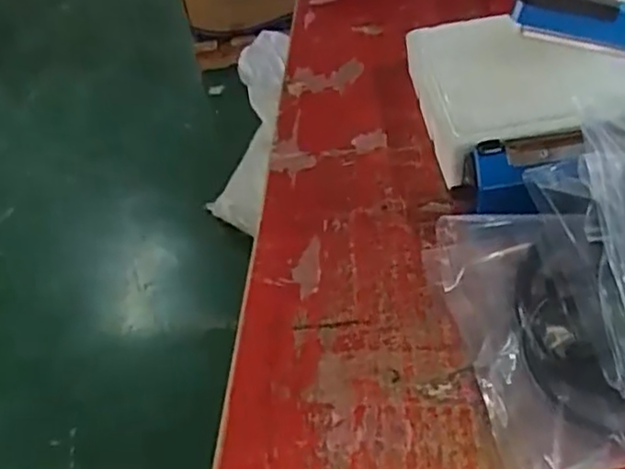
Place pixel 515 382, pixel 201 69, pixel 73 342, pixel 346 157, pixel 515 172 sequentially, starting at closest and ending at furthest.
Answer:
1. pixel 515 382
2. pixel 515 172
3. pixel 346 157
4. pixel 73 342
5. pixel 201 69

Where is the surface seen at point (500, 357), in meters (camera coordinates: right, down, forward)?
(0.152, 0.099, 0.531)

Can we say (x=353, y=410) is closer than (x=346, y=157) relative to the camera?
Yes

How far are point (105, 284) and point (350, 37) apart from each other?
1086mm

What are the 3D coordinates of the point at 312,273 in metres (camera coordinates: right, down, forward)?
(0.002, 0.038, 0.657)

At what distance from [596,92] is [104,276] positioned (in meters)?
1.484

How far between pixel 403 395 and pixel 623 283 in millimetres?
192

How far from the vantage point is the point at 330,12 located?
45.36 inches

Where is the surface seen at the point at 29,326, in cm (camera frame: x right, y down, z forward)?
(-72.6, 23.6, 185.7)

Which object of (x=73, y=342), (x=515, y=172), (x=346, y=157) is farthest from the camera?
(x=73, y=342)

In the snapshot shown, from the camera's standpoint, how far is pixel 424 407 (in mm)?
528

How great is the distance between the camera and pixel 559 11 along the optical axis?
0.544 metres

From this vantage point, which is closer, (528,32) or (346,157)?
(528,32)

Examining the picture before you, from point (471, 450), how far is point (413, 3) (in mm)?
805

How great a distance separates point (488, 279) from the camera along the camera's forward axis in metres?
0.589

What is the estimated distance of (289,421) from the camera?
0.536 m

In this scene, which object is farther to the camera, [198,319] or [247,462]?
[198,319]

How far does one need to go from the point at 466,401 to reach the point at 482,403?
0.043 feet

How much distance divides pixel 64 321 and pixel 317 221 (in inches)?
50.82

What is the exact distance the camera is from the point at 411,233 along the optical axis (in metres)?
0.681

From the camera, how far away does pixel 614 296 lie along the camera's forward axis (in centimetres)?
47.4

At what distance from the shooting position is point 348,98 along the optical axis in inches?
37.07

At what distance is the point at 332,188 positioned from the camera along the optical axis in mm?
750
